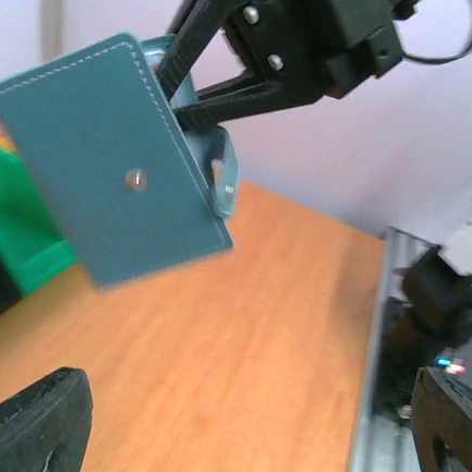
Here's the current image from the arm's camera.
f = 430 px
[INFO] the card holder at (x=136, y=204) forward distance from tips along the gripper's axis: 10 cm
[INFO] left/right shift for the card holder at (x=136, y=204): 5 cm left
